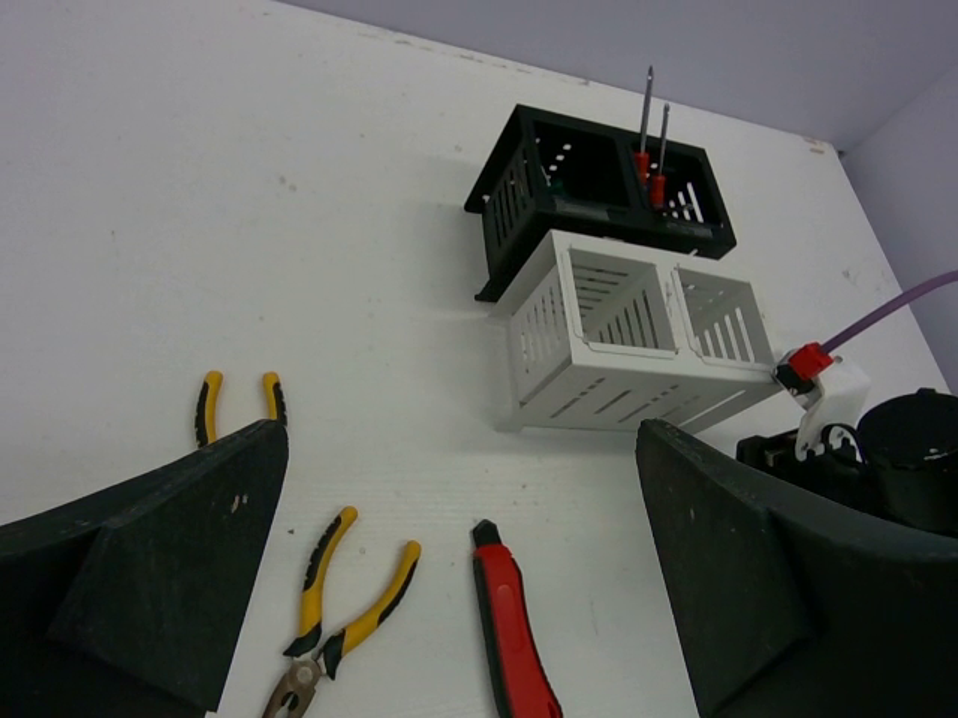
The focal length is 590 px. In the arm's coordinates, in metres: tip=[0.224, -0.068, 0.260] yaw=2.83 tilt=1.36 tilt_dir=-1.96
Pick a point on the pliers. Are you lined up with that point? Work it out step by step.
Pliers: at (315, 661)
Where the gripper would land if lowered vertically: (329, 567)
Offset right in the image ≈ -0.004 m
Offset up in the image ≈ -0.056 m
Image right, in the arm's axes = (cos(yaw), sin(yaw)) = (cos(2.83), sin(2.83)) = (-0.952, 0.307)
Image up, in the arm's axes = (-sin(yaw), cos(yaw)) = (-0.307, -0.952)
Move = offset right × image right + offset up × image up = -0.004 × (-0.952, 0.307) + (-0.056) × (-0.307, -0.952) = (0.021, 0.052) m
Goal = tip + move = (0.224, -0.068) + (0.021, 0.052) = (0.245, -0.016) m
Length of the move = √(0.021² + 0.052²) = 0.056 m
Lined up (within 0.02 m)? 0.056 ≥ 0.02, so no
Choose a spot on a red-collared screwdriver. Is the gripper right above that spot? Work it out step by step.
Red-collared screwdriver: at (656, 195)
Where the gripper would land if lowered vertically: (329, 567)
Offset right in the image ≈ 0.214 m
Offset up in the image ≈ 0.284 m
Image right, in the arm's axes = (cos(yaw), sin(yaw)) = (cos(2.83), sin(2.83)) = (-0.952, 0.307)
Image up, in the arm's axes = (-sin(yaw), cos(yaw)) = (-0.307, -0.952)
Move = offset right × image right + offset up × image up = 0.214 × (-0.952, 0.307) + 0.284 × (-0.307, -0.952) = (-0.291, -0.205) m
Goal = tip + move = (0.224, -0.068) + (-0.291, -0.205) = (-0.067, -0.273) m
Length of the move = √((-0.291)² + (-0.205)²) = 0.356 m
Lined up (within 0.02 m)? 0.356 ≥ 0.02, so no
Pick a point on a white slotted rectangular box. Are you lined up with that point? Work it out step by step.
White slotted rectangular box: at (617, 314)
Where the gripper would land if lowered vertically: (329, 567)
Offset right in the image ≈ 0.181 m
Offset up in the image ≈ 0.178 m
Image right, in the arm's axes = (cos(yaw), sin(yaw)) = (cos(2.83), sin(2.83)) = (-0.952, 0.307)
Image up, in the arm's axes = (-sin(yaw), cos(yaw)) = (-0.307, -0.952)
Move = offset right × image right + offset up × image up = 0.181 × (-0.952, 0.307) + 0.178 × (-0.307, -0.952) = (-0.227, -0.114) m
Goal = tip + move = (0.224, -0.068) + (-0.227, -0.114) = (-0.003, -0.182) m
Length of the move = √((-0.227)² + (-0.114)²) = 0.254 m
Lined up (within 0.02 m)? 0.254 ≥ 0.02, so no
